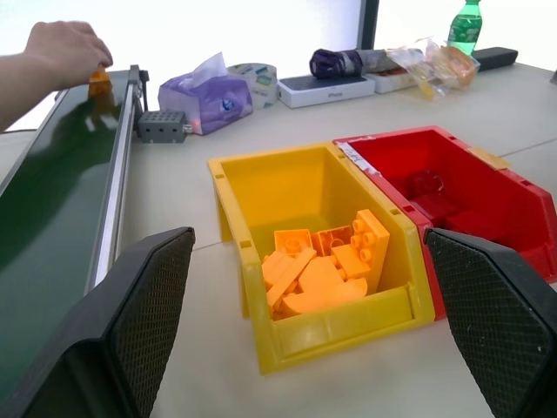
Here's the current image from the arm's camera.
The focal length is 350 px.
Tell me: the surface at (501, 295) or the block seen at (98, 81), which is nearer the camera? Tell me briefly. Looks like the surface at (501, 295).
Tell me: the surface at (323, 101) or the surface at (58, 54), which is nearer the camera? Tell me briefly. Looks like the surface at (58, 54).
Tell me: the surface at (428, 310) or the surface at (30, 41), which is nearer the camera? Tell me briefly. Looks like the surface at (428, 310).
